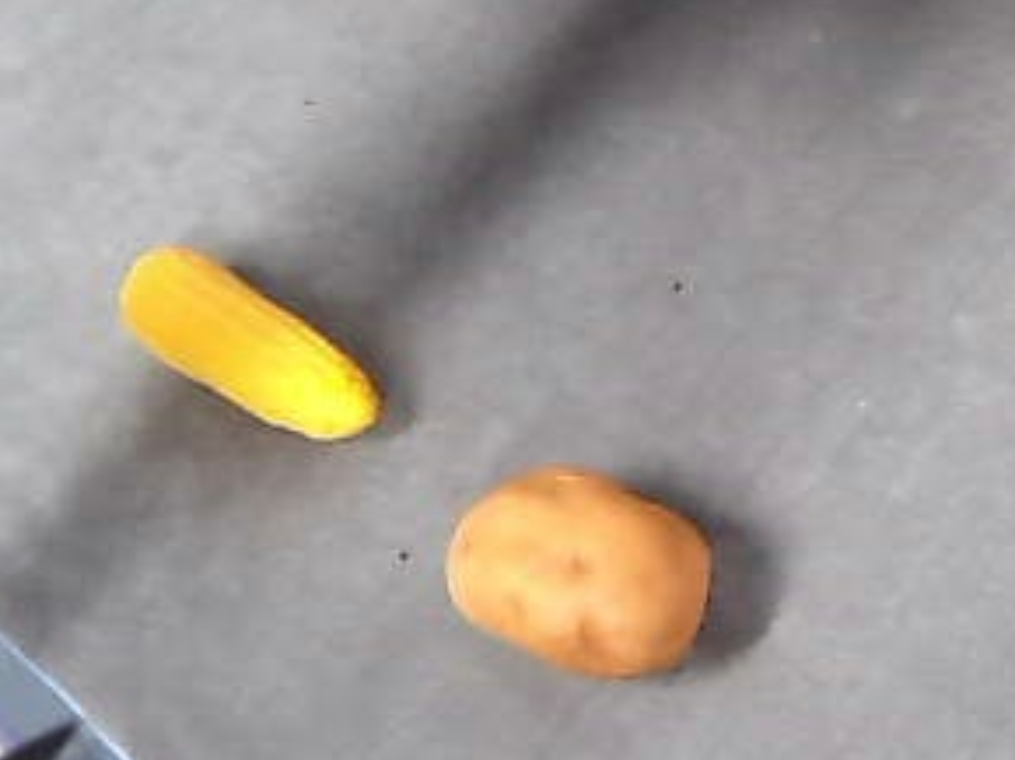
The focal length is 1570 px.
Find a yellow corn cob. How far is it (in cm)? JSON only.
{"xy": [243, 344], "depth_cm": 59.2}
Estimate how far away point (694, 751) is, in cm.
49.8
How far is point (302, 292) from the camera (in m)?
0.64
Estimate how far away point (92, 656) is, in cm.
60.1
